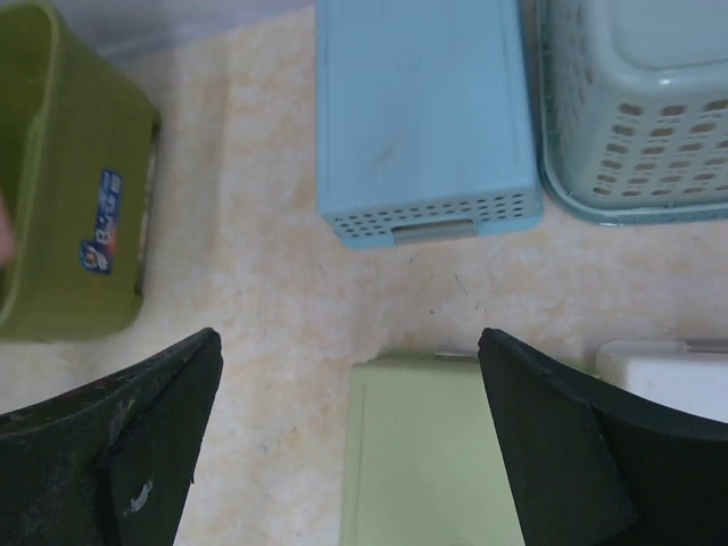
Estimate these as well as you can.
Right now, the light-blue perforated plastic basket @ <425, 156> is 269 millimeters from the gripper tips.
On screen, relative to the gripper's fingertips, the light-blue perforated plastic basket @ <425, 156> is higher.
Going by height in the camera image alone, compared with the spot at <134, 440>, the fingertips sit higher.
